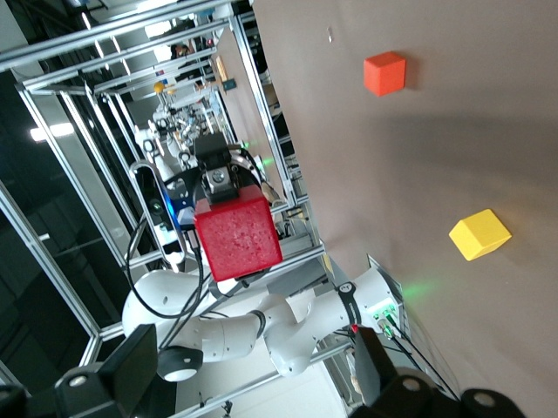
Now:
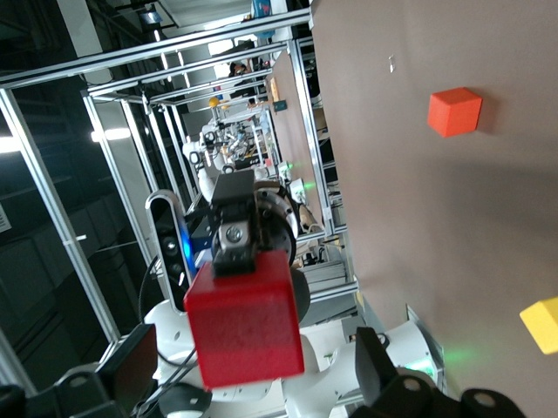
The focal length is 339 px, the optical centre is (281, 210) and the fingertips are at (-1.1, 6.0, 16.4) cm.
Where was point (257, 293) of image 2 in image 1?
[244, 206]
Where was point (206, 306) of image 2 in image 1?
[209, 220]
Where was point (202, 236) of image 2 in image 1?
[180, 198]
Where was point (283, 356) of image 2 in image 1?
[267, 250]
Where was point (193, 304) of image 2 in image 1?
[200, 220]
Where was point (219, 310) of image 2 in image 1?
[219, 222]
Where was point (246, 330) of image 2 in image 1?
[239, 234]
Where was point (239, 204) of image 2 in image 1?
[218, 155]
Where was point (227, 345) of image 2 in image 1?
[228, 246]
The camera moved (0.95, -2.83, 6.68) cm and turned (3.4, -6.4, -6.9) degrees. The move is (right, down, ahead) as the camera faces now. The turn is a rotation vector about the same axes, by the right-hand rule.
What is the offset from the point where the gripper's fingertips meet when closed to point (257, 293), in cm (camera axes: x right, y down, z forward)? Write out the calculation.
Match in image 1: (244, 206)
Lens distortion: small
Corrected for the turn = (244, 206) rotated by (-3.4, 6.4, 6.9) degrees = (281, 224)
Disparity in y = 224 - 293 = -69 px
Pixels from centre = 224 - 210 = 14 px
Depth = (focal length * move down - pixels from centre * move ahead) / disparity = (339 * (-2.83) - 14 * 6.68) / (-69) = (-959.37 - 93.52) / (-69) = -1052.89 / (-69) = 15.3 cm
Right of the camera = (x - centre x) * depth / focal length = (257 - 281) * 15.3 / 339 = -1.1 cm
Down from the camera = (y - centre y) * depth / focal length = (293 - 210) * 15.3 / 339 = 3.7 cm
From the fingertips = (right, down, depth) - fingertips = (-1.1, 3.7, 15.3) - (-1.1, 6.0, 16.4) = (0.0, -2.3, -1.1) cm
Is that point where the fingertips would close? no
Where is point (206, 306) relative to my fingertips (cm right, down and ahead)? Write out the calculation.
Match in image 1: (209, 220)
Lens distortion: small
Corrected for the turn = (209, 220) rotated by (-3.4, 6.4, 6.9) degrees = (246, 233)
Disparity in y = 233 - 306 = -73 px
Pixels from centre = 233 - 210 = 23 px
Depth = (focal length * move down - pixels from centre * move ahead) / disparity = (339 * (-2.83) - 23 * 6.68) / (-73) = (-959.37 - 153.64) / (-73) = -1113.01 / (-73) = 15.2 cm
Right of the camera = (x - centre x) * depth / focal length = (206 - 281) * 15.2 / 339 = -3.4 cm
Down from the camera = (y - centre y) * depth / focal length = (306 - 210) * 15.2 / 339 = 4.3 cm
From the fingertips = (right, down, depth) - fingertips = (-3.4, 4.3, 15.2) - (-1.1, 6.0, 16.4) = (-2.3, -1.7, -1.2) cm
Is that point where the fingertips would close? no
